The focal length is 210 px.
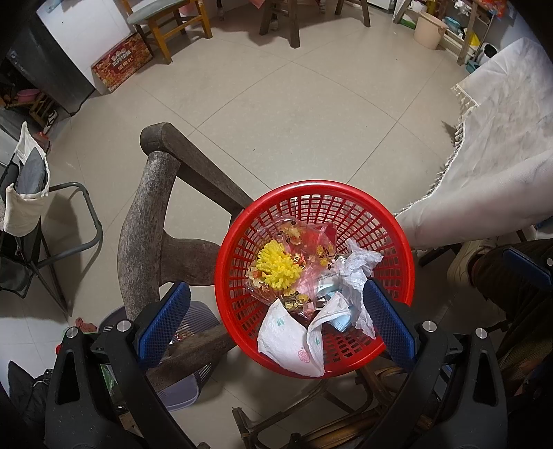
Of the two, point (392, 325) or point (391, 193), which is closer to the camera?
point (392, 325)

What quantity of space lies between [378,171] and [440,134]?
0.47 m

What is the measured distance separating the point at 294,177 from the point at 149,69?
135.8cm

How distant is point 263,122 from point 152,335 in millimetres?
844

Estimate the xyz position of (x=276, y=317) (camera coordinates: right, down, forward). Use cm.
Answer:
(-0.1, 10.7, 22.4)

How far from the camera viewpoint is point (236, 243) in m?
0.23

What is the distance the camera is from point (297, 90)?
0.82 meters

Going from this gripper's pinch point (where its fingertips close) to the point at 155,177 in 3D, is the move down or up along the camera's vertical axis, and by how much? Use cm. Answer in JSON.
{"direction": "up", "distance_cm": 7.7}

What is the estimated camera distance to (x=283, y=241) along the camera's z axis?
26.9 cm

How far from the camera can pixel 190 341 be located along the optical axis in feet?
0.71

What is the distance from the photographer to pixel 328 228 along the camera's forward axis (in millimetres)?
290

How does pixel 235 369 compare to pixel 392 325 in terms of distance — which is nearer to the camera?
pixel 392 325

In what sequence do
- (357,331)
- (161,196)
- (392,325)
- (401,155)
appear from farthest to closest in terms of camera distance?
(401,155), (357,331), (161,196), (392,325)

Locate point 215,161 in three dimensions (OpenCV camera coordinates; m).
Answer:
(-0.234, -0.227, 0.757)

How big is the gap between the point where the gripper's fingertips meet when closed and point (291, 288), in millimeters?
133

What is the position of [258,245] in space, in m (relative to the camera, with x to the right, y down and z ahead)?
(-0.025, 0.031, 0.275)

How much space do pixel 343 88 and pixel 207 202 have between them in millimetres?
785

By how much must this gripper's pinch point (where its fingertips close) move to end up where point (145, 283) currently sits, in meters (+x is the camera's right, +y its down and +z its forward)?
(-0.115, 0.019, 0.025)

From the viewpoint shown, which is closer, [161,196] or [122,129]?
[161,196]

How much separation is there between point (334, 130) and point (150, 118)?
89.3 cm

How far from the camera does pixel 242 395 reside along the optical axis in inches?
22.14

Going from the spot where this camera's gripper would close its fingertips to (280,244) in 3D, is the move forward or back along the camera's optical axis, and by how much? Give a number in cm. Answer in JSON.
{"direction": "forward", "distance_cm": 12.3}

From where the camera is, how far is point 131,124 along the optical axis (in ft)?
2.85

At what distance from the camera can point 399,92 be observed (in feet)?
2.61

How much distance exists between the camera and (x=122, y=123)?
0.88 m

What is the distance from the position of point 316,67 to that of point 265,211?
3.295 feet

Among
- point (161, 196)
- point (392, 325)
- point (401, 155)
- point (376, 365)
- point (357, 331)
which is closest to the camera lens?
point (392, 325)
